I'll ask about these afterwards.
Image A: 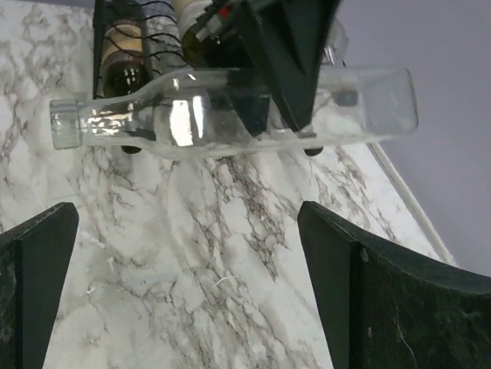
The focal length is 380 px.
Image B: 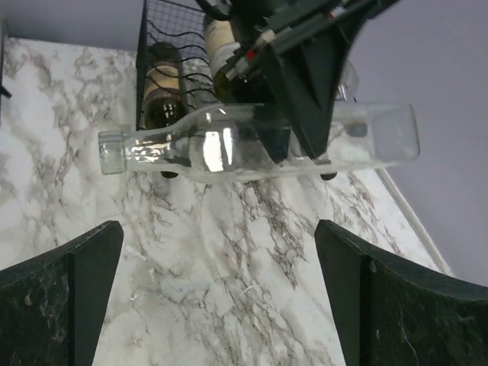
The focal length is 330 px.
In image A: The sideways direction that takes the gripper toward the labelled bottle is left.
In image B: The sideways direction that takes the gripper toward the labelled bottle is left.
